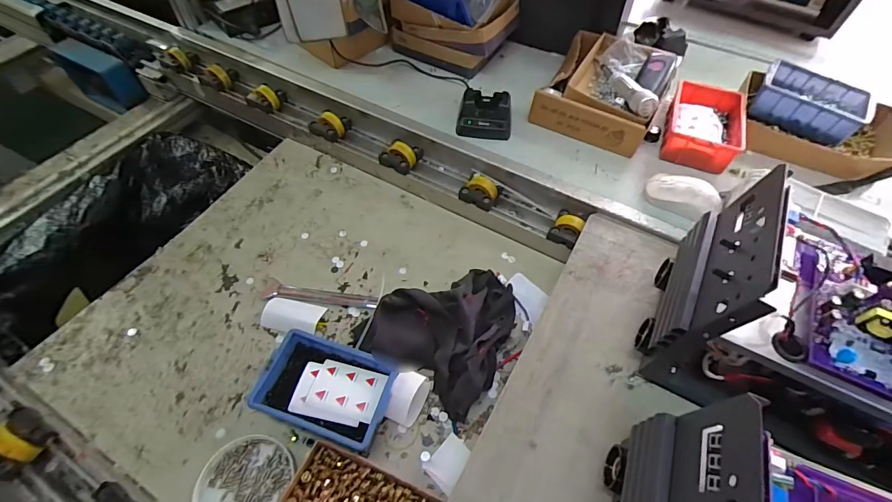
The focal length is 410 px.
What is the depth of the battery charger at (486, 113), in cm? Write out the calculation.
Edge pixels: (458, 114), (511, 114)
Real size ≈ 8.3 cm
Apparent size = 511 - 458 = 53 px
Depth = focal length × real size / apparent size = 410 × 8.3 / 53 = 64.2 cm
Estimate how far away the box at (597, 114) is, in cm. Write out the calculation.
Edge pixels: (543, 87), (660, 129)
Real size ≈ 20.2 cm
Apparent size = √((660 - 543)² + (129 - 87)²) = 124 px
Depth = focal length × real size / apparent size = 410 × 20.2 / 124 = 66.8 cm
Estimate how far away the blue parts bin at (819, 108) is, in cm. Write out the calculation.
Edge pixels: (761, 82), (870, 123)
Real size ≈ 18.0 cm
Apparent size = √((870 - 761)² + (123 - 82)²) = 116 px
Depth = focal length × real size / apparent size = 410 × 18.0 / 116 = 63.6 cm
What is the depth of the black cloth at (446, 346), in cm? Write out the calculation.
Edge pixels: (492, 271), (415, 368)
Real size ≈ 16.1 cm
Apparent size = √((492 - 415)² + (368 - 271)²) = 124 px
Depth = focal length × real size / apparent size = 410 × 16.1 / 124 = 53.2 cm
